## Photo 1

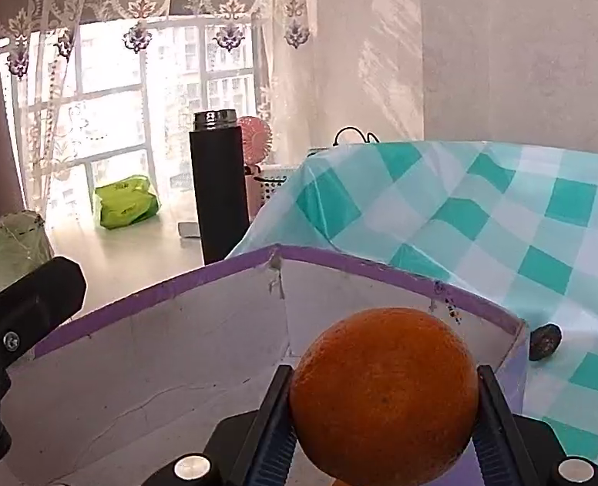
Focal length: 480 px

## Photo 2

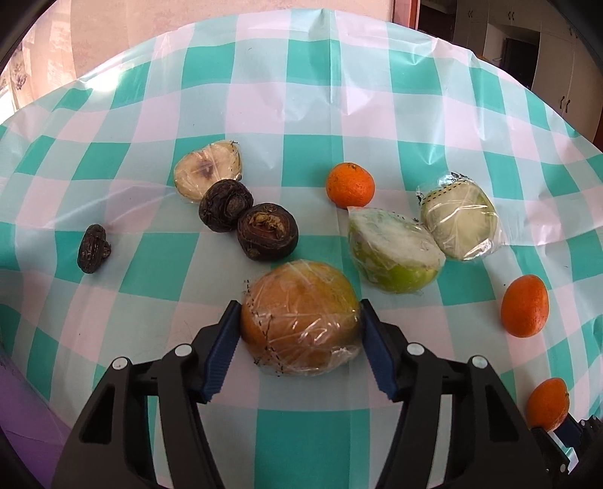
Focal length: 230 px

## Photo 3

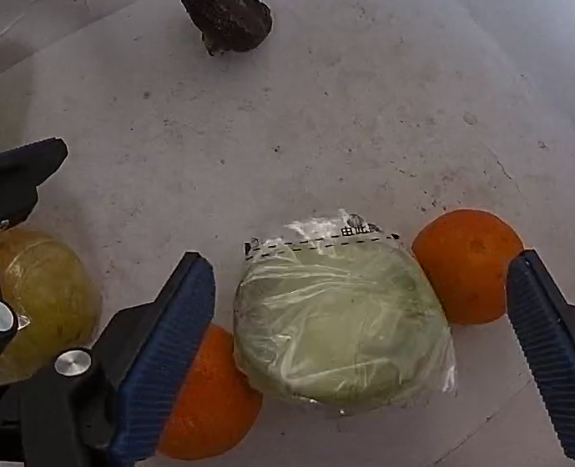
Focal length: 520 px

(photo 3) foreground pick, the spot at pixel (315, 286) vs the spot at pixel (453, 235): the spot at pixel (315, 286)
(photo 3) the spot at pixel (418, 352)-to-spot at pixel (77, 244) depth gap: 5.8 cm
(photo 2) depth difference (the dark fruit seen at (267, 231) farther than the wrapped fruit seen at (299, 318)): 4.8 cm
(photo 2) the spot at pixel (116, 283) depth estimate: 13.6 cm
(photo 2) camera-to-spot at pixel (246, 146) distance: 20.3 cm
